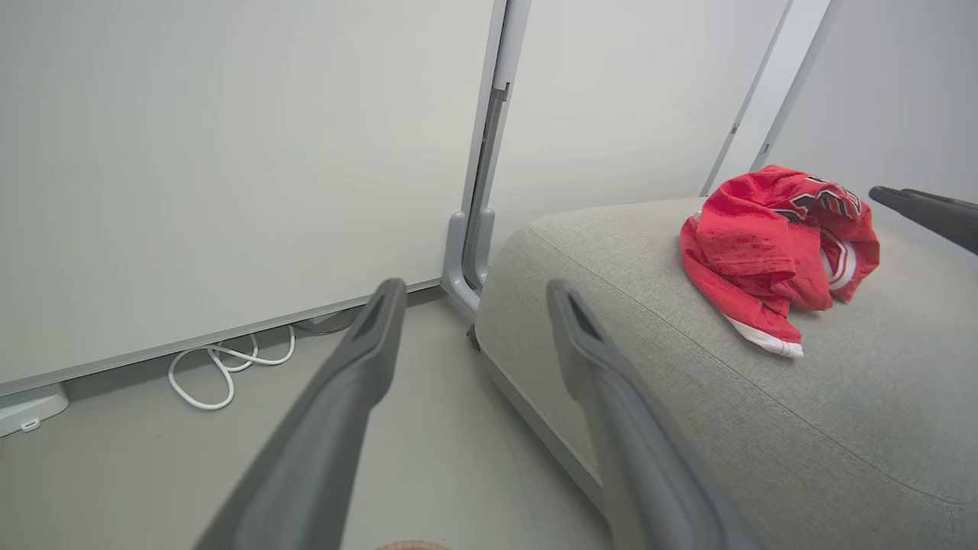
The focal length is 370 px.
the grey seat at <833, 434> distance to camera (mm) ... 278
width of the garment at <779, 245> (mm) ... 156
